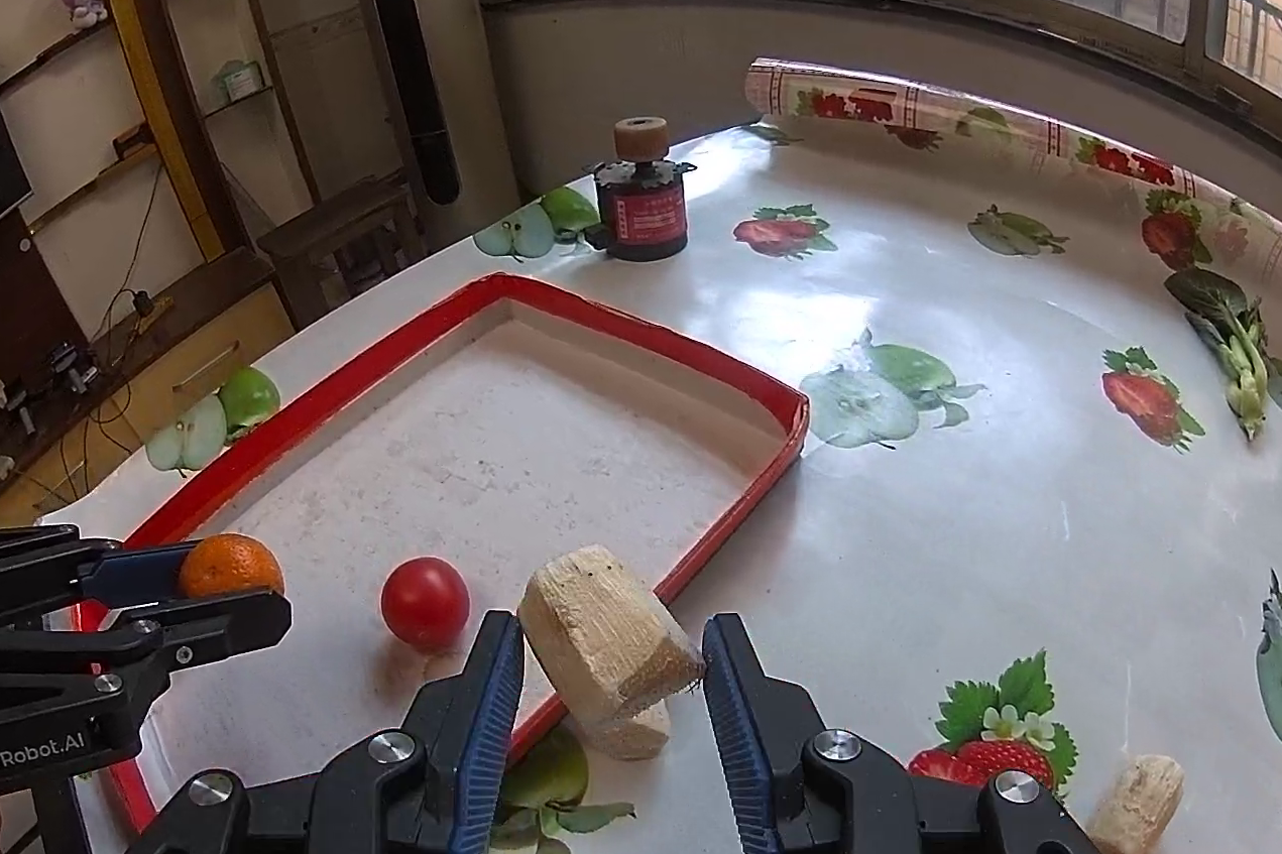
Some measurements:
Pick the nearer of the fruit located at (x=225, y=565) and the tray located at (x=521, y=423). Answer: the fruit
Does the beige block located at (x=605, y=641) measure less than 60 millimetres from side to side? Answer: yes
Give me the depth of the red tomato located at (x=421, y=601). Answer: Depth: 199 millimetres.
Camera distance of the beige block located at (x=605, y=641)? Answer: The beige block located at (x=605, y=641) sits about 105 millimetres away.
